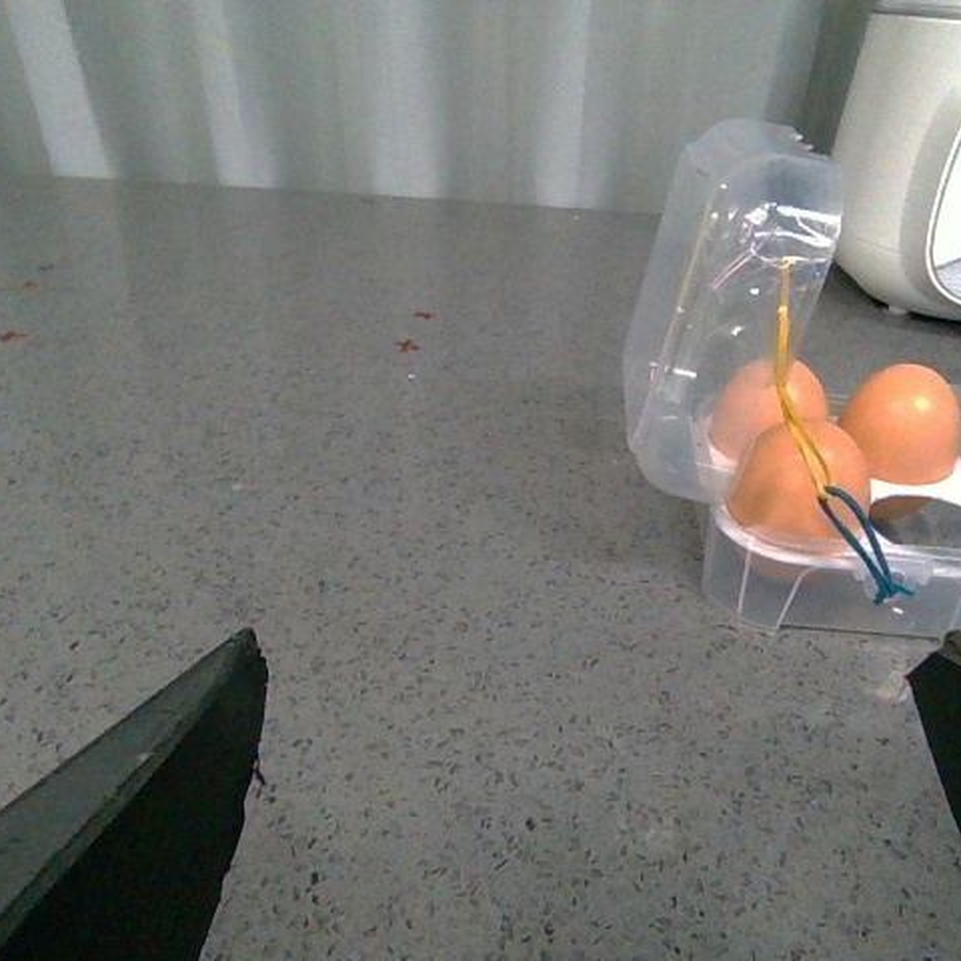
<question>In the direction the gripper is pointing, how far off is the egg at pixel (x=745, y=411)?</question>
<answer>approximately 0.155 metres</answer>
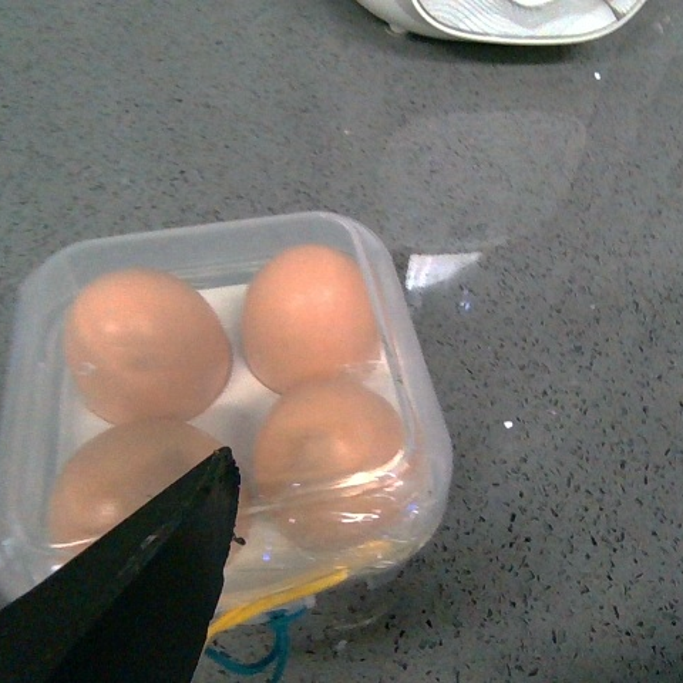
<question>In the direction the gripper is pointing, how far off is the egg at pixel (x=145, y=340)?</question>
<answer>approximately 0.046 metres</answer>
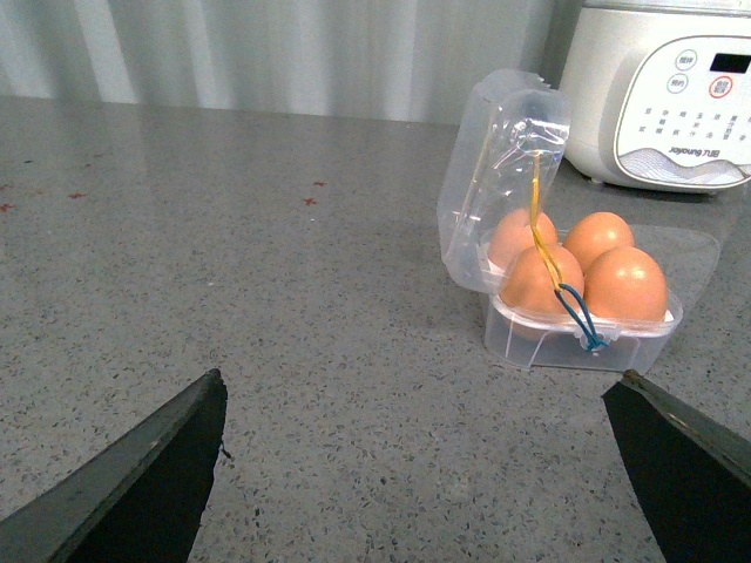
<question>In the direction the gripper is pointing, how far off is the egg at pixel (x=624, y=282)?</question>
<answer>approximately 0.132 metres</answer>
